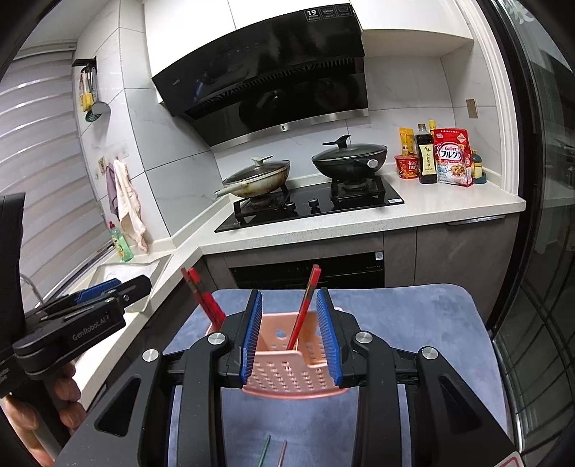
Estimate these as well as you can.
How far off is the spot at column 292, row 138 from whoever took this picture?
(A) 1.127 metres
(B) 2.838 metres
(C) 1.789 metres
(A) 1.127 metres
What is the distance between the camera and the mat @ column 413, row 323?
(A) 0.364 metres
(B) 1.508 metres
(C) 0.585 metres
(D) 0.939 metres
(A) 0.364 metres
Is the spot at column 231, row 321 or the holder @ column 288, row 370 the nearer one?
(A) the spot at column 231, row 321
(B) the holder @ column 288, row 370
(A) the spot at column 231, row 321
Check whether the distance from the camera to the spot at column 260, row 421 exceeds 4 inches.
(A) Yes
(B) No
(A) Yes
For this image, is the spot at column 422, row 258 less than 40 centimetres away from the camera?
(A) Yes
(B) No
(B) No
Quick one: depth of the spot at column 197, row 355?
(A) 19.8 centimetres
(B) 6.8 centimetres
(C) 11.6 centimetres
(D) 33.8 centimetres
(B) 6.8 centimetres
